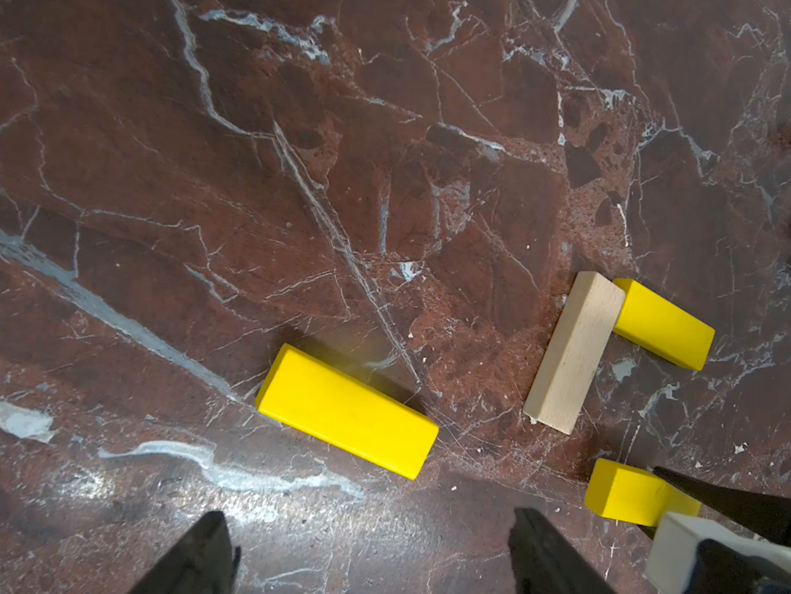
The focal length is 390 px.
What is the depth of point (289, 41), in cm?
17.5
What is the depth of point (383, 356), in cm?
20.7
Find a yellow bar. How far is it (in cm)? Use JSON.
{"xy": [317, 400], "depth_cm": 18.1}
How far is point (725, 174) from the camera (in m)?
0.28
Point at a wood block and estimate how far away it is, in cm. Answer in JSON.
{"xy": [594, 303], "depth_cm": 23.2}
